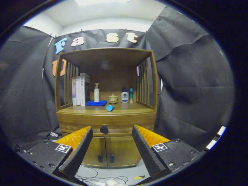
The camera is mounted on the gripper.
> Has the countertop at (123, 109) got more than 20 cm of space between it and the camera?
yes
> Compare the depth of the wooden cabinet at (106, 144) and the small lidded cup at (112, 99); which is closer to the camera?
the wooden cabinet
> Guess how far the surface at (173, 52) is from the lens. [centimetres] Roughly is fine.
67 cm
> Does the teal bottle at (131, 94) lie beyond 100 cm of the camera?
no
> Please tell me the depth of the white pump bottle at (96, 93) as seen from the camera. [centimetres] Roughly is fine.
66 cm
> Which one's nearer, the surface at (141, 82) or the surface at (132, 114)?
the surface at (132, 114)
> For this photo, is the surface at (63, 68) or the surface at (79, 54) closer to the camera?
the surface at (79, 54)
